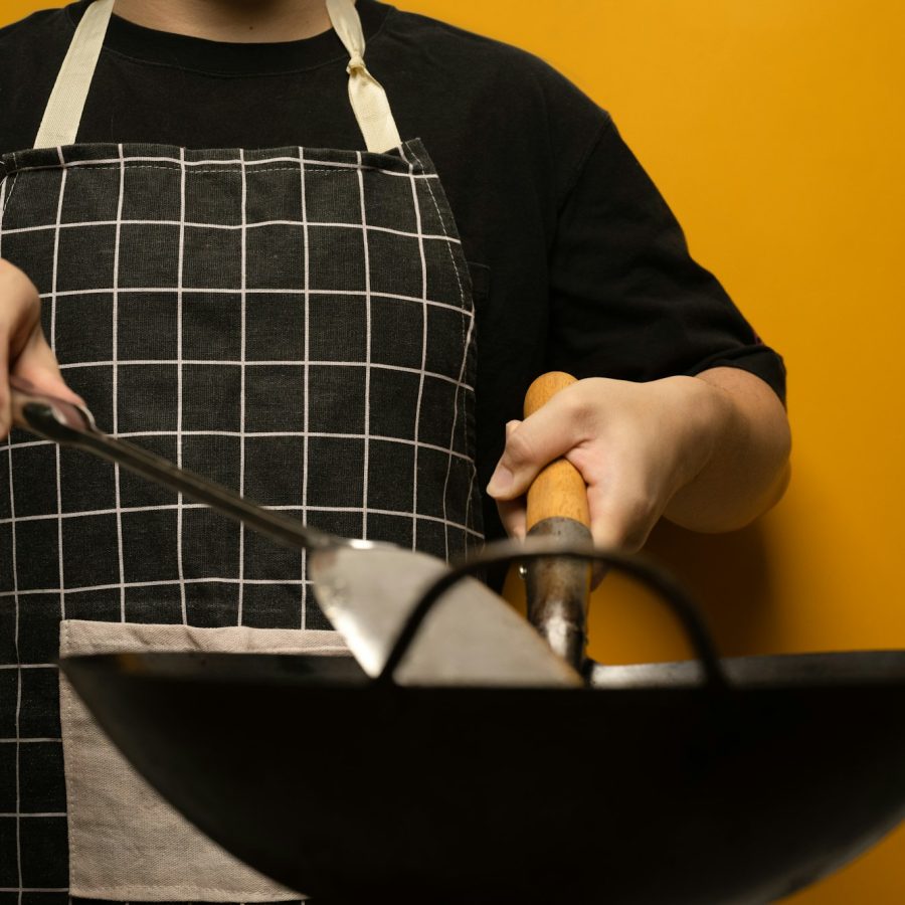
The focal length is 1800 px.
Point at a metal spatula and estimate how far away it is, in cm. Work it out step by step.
Location: (344, 574)
Edges: (10, 381), (581, 683)
Apparent size = √((581 − 10)² + (683 − 381)²) = 646 px
Actual size ≈ 30.0 cm
Distance from the camera = focal length × actual size / apparent size = 1800 × 30.0 / 646 = 83.6 cm
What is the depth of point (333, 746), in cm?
77.9
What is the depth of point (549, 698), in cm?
75.5
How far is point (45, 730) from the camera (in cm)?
124.5
